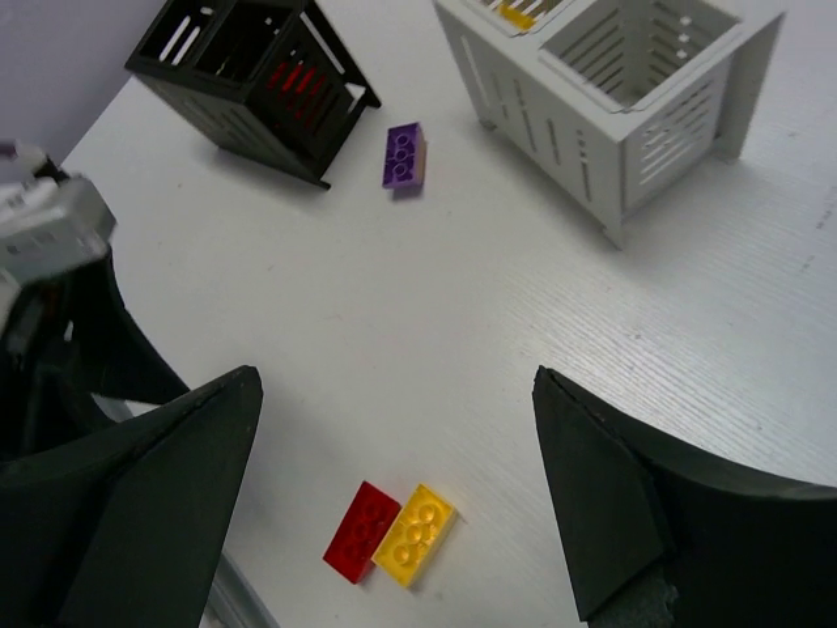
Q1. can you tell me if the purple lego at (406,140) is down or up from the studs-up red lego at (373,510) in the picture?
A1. up

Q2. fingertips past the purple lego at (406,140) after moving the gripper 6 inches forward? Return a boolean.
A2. False

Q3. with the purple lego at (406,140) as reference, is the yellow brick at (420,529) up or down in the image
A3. down

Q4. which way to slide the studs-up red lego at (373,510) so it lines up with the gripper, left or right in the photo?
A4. right

